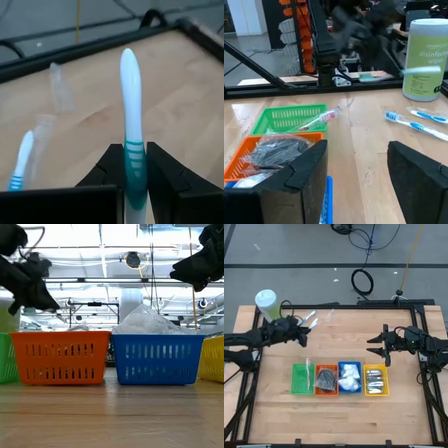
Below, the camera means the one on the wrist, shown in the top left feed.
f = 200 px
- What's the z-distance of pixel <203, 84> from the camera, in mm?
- about 498 mm
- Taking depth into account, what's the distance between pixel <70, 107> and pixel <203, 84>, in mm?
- about 352 mm
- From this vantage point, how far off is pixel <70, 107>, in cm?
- about 31.1 cm
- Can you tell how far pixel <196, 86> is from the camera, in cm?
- about 48.1 cm
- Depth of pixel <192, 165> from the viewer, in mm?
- about 318 mm
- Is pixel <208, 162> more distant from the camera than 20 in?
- no
